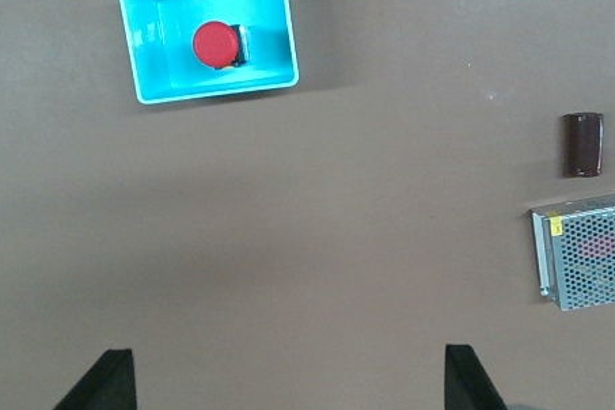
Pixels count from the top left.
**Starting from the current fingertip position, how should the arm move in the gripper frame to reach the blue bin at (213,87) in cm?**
9.7 centimeters left, 10.2 centimeters up, 34.8 centimeters forward

